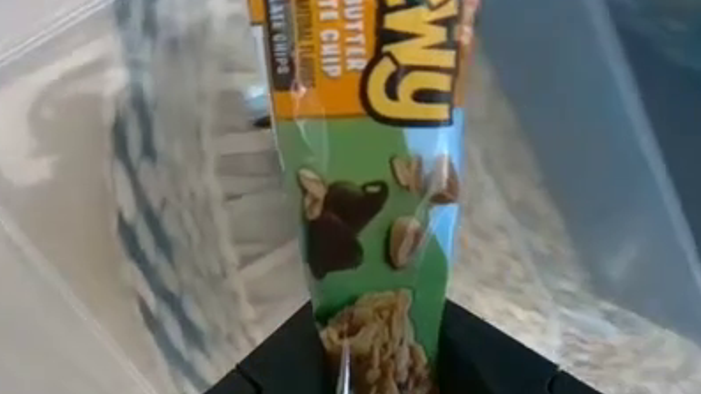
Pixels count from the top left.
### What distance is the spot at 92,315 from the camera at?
5.7 inches.

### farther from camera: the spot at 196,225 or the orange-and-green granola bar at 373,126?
The spot at 196,225.

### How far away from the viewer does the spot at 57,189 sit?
5.4 inches.

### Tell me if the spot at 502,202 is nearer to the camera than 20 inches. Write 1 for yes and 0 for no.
1

